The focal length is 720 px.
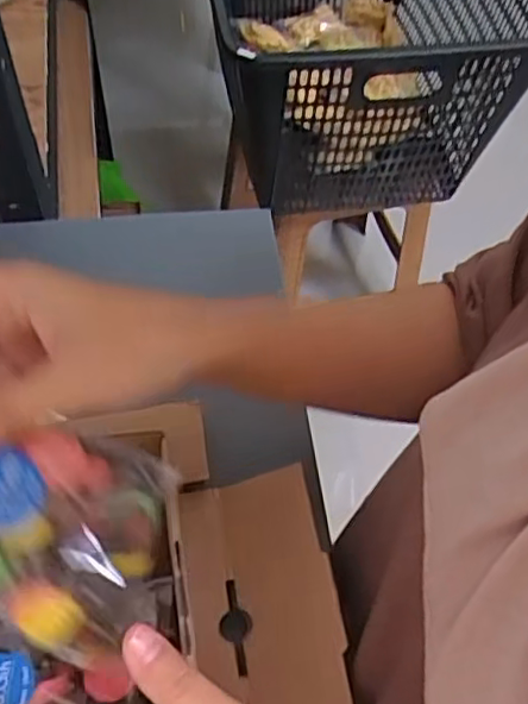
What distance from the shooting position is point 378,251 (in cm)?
177.2

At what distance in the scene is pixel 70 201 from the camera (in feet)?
4.085

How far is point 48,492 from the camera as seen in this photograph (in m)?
0.265

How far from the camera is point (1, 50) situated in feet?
1.501

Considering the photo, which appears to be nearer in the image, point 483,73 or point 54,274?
point 54,274

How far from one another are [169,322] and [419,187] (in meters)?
0.879

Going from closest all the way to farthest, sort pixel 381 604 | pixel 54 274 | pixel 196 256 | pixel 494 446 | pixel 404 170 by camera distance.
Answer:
1. pixel 494 446
2. pixel 54 274
3. pixel 381 604
4. pixel 196 256
5. pixel 404 170

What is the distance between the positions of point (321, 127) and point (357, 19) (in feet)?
1.763

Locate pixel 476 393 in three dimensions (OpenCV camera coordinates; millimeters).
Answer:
(77, 15, 259)

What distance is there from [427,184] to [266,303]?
0.850 m

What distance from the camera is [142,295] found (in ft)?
0.960

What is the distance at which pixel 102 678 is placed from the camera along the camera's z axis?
29.7 cm

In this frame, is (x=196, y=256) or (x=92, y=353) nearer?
(x=92, y=353)

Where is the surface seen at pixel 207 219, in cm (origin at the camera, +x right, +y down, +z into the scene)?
(-4.2, -9.8, 53.7)

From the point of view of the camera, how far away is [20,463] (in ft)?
0.852

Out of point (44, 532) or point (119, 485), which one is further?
point (119, 485)

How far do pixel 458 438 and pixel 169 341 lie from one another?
4.62 inches

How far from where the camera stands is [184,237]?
0.544 metres

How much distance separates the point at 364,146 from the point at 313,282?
76.3 centimetres

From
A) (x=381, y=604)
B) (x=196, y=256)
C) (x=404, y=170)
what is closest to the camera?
(x=381, y=604)

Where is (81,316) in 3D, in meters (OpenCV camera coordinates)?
(-0.070, -0.013, 0.276)

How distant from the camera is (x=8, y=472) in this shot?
25.7cm

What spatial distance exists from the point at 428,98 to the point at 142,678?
2.780 feet
